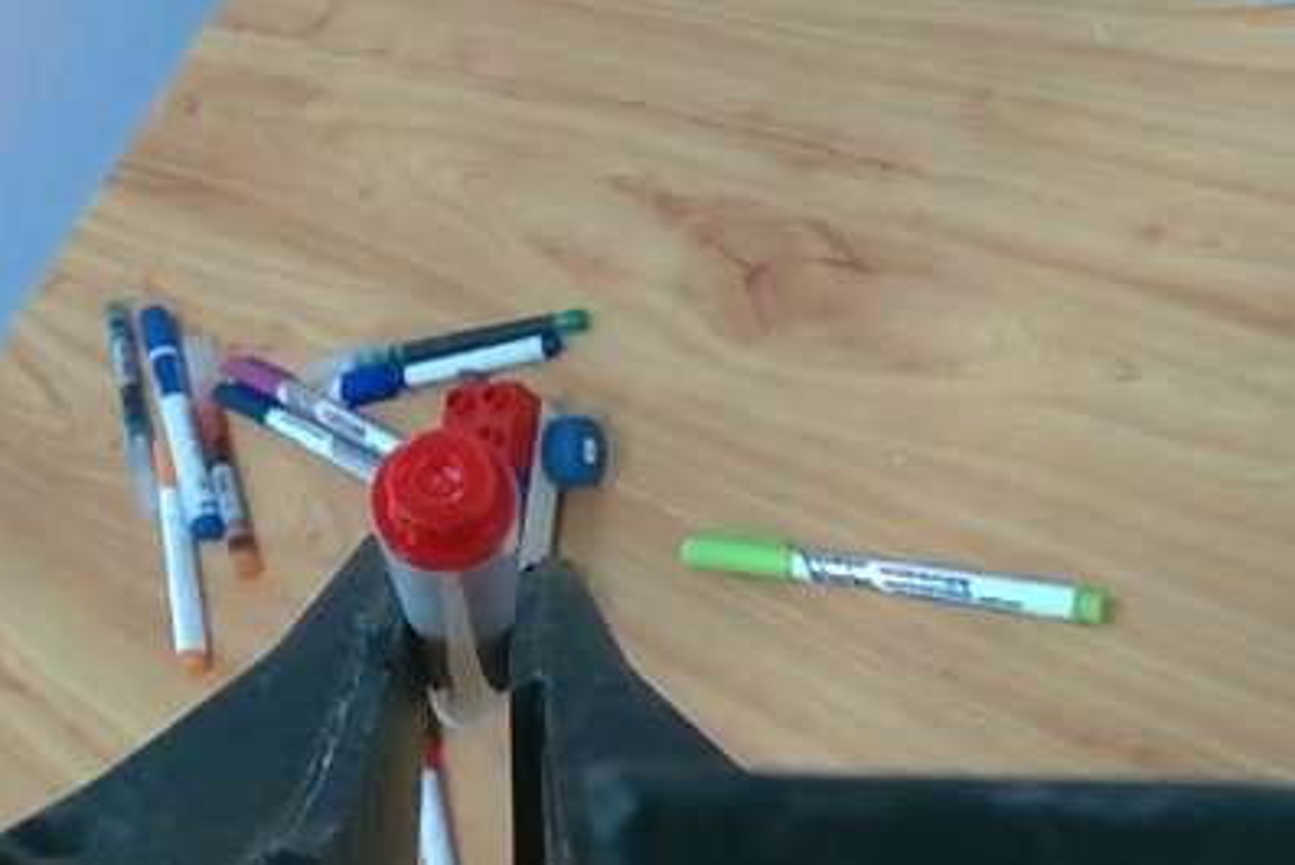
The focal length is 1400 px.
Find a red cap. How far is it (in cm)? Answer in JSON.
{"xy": [441, 494], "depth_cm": 10.8}
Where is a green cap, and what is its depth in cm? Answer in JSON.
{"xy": [719, 553], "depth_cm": 49.0}
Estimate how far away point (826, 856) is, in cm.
3.3
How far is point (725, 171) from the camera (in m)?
0.575
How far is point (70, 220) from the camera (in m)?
0.856
